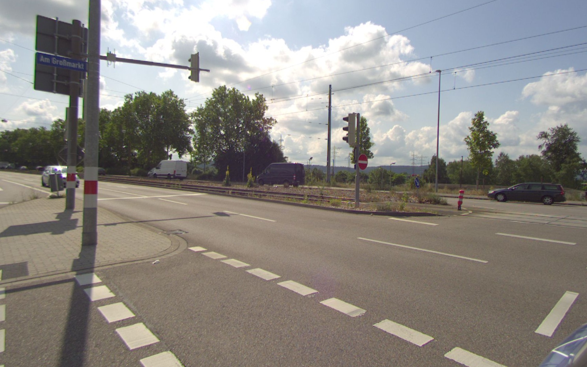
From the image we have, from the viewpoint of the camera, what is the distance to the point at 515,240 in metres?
7.72

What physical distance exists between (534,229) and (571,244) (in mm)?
2025

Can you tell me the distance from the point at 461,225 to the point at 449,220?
2.63 ft

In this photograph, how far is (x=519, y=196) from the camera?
2691 centimetres

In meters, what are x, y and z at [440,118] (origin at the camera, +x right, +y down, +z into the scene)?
(16.41, -6.41, 37.51)

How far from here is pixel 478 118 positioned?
3638cm

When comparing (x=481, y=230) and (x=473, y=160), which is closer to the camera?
(x=481, y=230)

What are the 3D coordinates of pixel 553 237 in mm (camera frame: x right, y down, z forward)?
(6169, 1152, 8413)

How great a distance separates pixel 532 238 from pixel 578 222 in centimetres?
477

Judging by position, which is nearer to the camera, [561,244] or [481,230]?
[561,244]

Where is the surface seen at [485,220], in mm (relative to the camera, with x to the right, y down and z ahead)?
(6111, 1039, 11022)

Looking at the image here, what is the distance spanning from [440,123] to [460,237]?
32.6 metres

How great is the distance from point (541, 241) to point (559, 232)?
5.94ft

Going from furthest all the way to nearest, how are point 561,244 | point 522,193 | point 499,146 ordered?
point 499,146 > point 522,193 > point 561,244

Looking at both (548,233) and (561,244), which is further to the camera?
(548,233)

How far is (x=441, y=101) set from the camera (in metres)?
37.4

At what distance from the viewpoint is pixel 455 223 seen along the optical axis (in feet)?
33.2

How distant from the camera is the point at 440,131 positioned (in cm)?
3749

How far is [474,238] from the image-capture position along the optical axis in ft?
26.3

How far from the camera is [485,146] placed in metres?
35.5

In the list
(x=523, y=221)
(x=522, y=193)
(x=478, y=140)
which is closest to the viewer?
(x=523, y=221)

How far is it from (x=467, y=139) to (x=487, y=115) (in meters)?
2.81

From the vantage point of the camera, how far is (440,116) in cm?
3746
